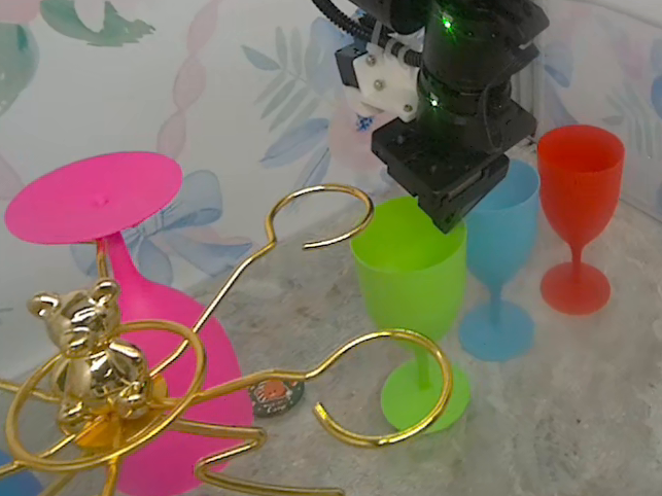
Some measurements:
Between the spot at pixel x=60, y=75 and the spot at pixel x=518, y=456, the nearer to the camera turns out to be the spot at pixel x=518, y=456.
The scene depth at the spot at pixel x=63, y=98 is 0.699 m.
Between the spot at pixel x=63, y=98 and the spot at pixel x=71, y=20, the distance is 0.066 m.
The spot at pixel x=140, y=1 sits 0.688 m from the camera.
In this image, the depth of the spot at pixel x=420, y=321 is roughly 0.528 m.
The camera is separated from the spot at pixel x=71, y=20 by 0.670 m.
Along the camera's viewing axis, the spot at pixel x=246, y=30 is 0.745 m out.
